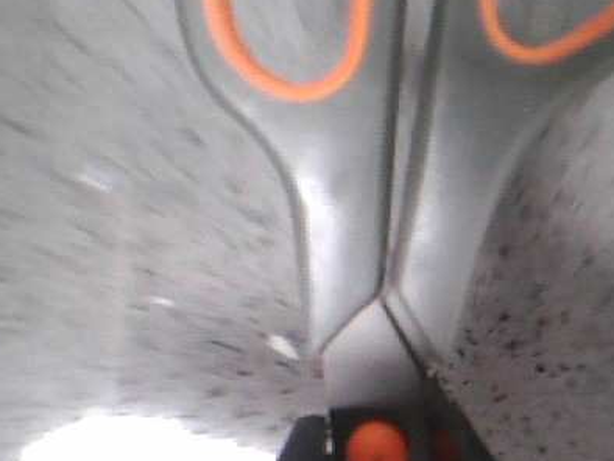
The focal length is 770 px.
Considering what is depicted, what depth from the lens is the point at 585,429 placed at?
17.1 centimetres

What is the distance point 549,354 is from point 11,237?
0.412 feet

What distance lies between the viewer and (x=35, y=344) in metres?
0.18

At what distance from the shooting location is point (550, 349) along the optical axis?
0.17 metres

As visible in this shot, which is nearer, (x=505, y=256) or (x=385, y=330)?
(x=385, y=330)

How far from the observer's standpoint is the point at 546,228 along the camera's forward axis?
0.17 m

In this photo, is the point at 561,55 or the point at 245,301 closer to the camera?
the point at 561,55

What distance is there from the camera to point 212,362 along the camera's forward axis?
17.8cm

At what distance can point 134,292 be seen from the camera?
18.0 cm

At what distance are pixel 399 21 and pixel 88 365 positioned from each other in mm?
112

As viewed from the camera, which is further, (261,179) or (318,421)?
(261,179)

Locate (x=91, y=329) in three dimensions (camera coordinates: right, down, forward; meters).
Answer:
(-0.049, 0.023, 0.180)

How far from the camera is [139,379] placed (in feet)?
0.59

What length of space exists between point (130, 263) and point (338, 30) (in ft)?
0.23

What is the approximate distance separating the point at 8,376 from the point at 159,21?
8.8cm

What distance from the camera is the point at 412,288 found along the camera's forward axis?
11.7 centimetres

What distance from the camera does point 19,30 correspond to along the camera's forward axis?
0.593 ft

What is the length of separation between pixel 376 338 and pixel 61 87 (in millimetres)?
103

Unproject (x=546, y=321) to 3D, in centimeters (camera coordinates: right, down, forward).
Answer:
(5.5, 2.1, 17.2)

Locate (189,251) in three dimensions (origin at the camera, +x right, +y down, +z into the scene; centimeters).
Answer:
(-2.7, 0.5, 17.8)

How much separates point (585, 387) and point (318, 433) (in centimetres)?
9.1
